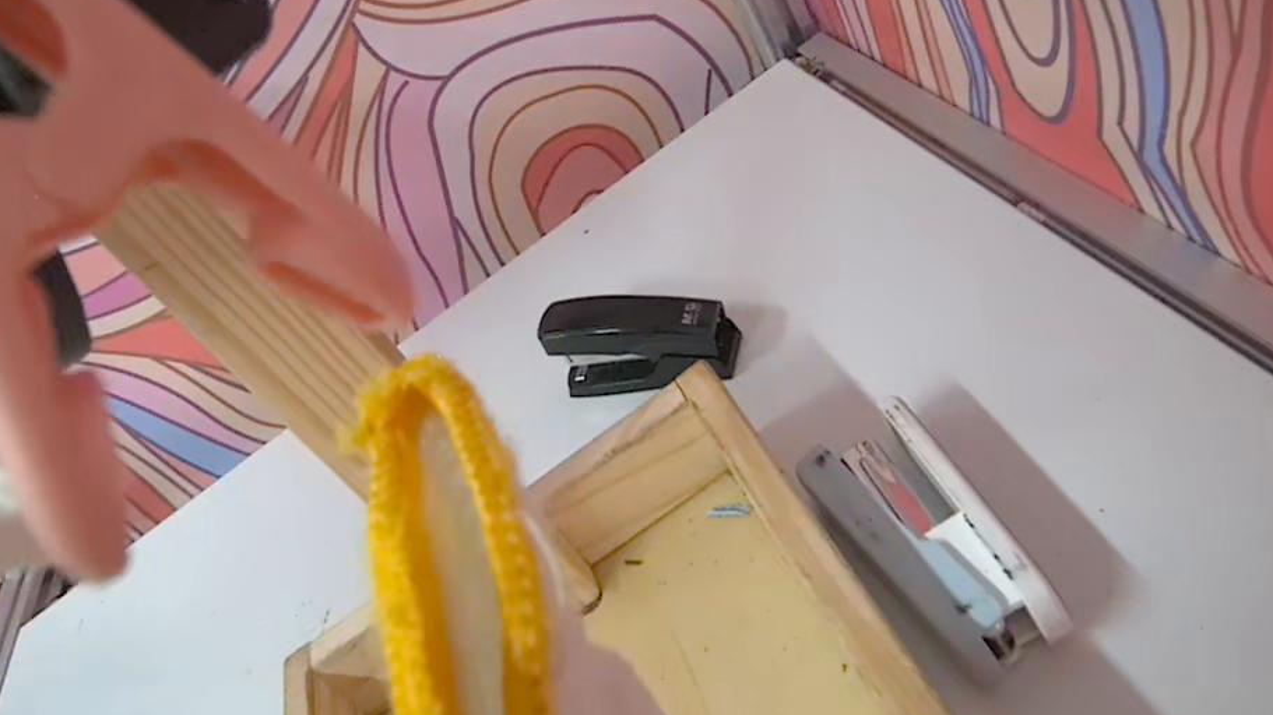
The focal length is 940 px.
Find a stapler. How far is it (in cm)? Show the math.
Position in the image: (658, 333)
Edges: (547, 351), (737, 329)
Apparent size = √((737 − 547)² + (351 − 329)²) = 191 px
Physical size ≈ 10.3 cm
Depth = focal length × physical size / apparent size = 940 × 10.3 / 191 = 50.7 cm
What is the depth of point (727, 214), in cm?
58.1
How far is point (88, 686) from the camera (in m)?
0.617
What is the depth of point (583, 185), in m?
0.747
